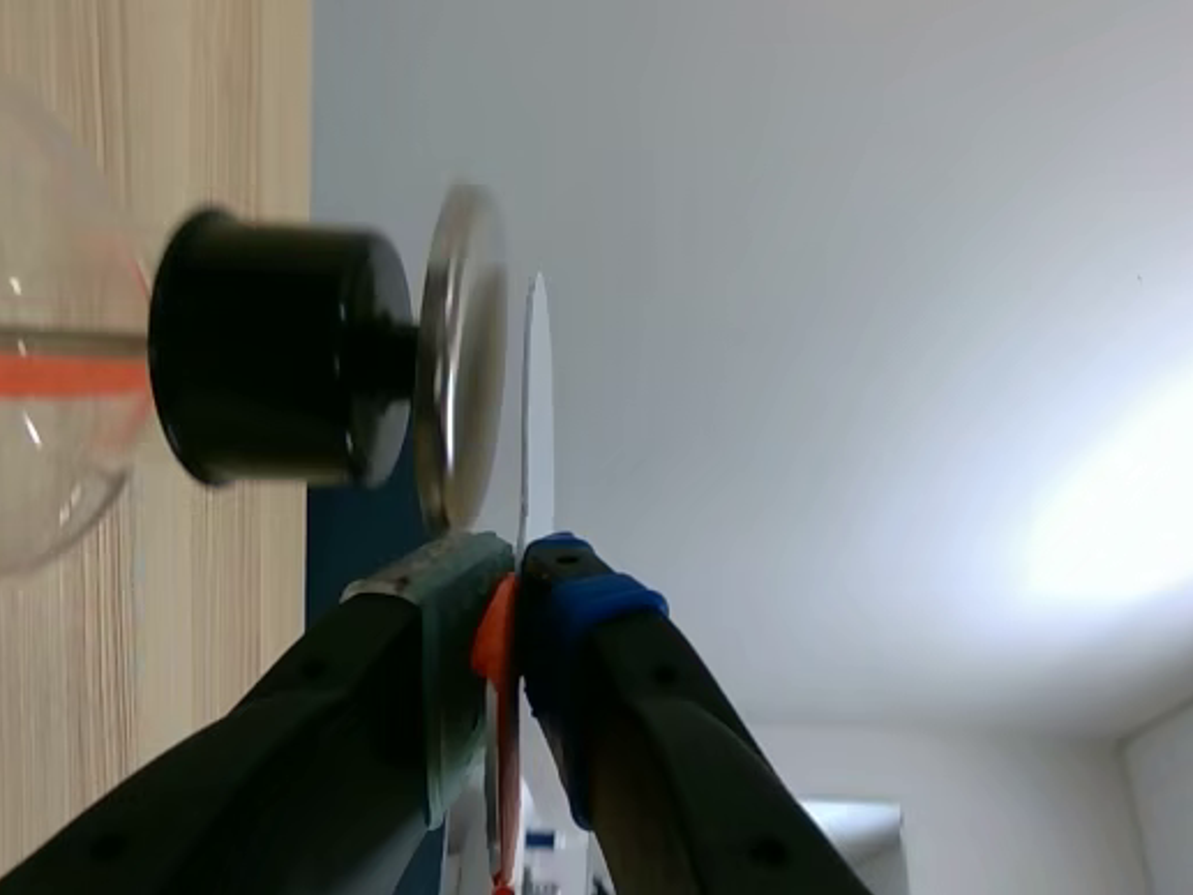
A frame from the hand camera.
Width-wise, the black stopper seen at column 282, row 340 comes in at 3 cm.
